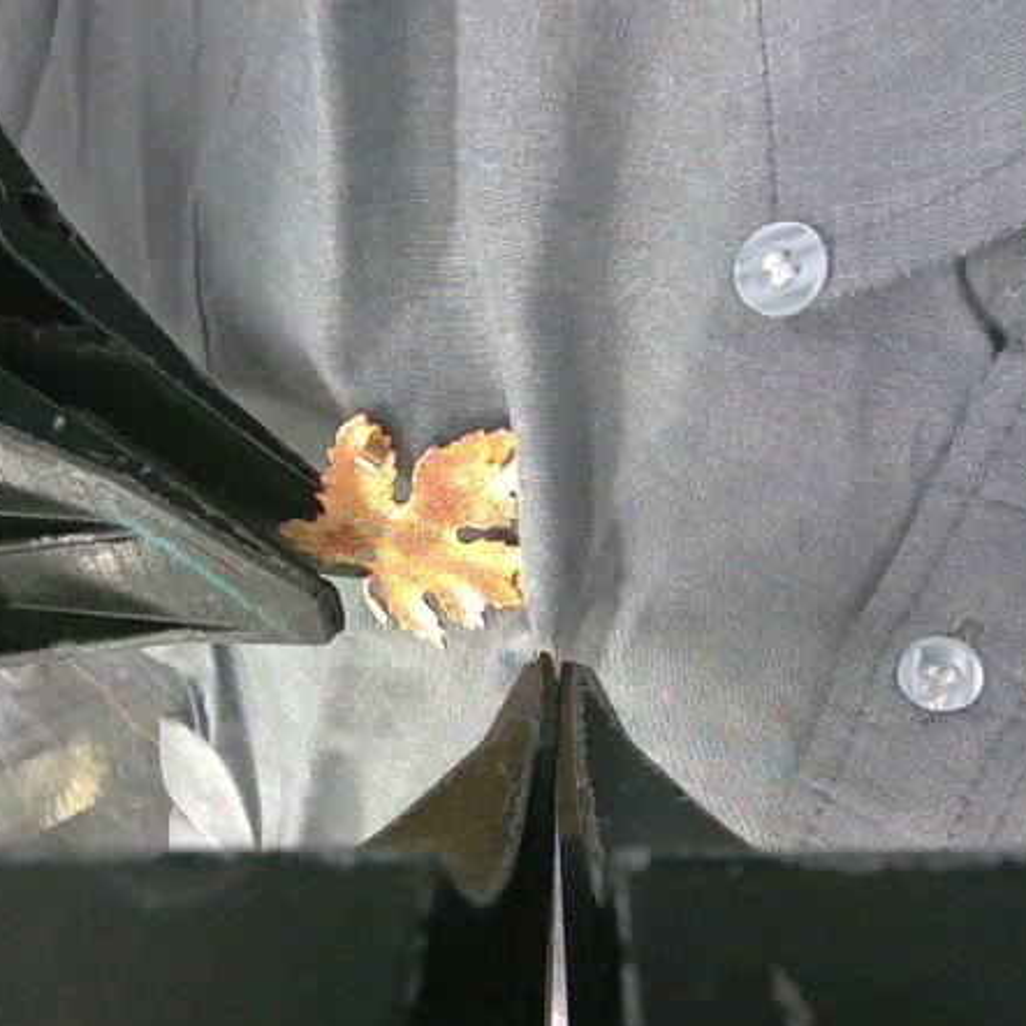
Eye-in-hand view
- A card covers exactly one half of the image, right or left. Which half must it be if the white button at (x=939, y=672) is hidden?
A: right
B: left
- A: right
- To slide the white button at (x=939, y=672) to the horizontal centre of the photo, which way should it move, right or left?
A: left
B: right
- A: left
